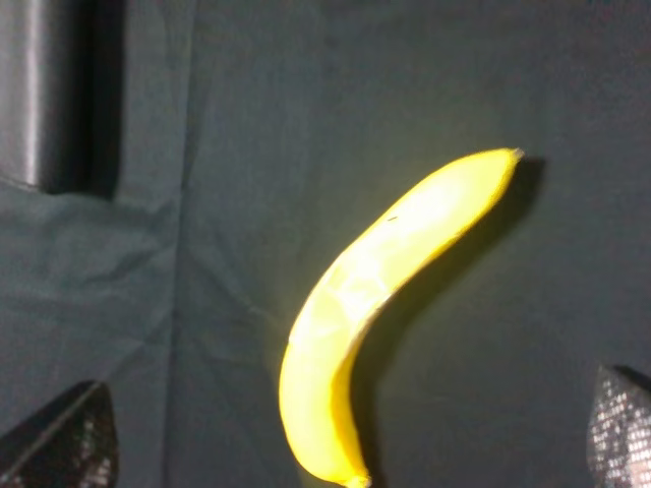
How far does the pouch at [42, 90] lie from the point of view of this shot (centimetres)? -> 35
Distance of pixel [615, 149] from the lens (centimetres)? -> 29
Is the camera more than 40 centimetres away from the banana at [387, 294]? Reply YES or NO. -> NO
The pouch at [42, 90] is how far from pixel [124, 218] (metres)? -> 0.08
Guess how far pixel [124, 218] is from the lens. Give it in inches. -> 15
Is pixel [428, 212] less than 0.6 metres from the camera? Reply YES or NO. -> YES
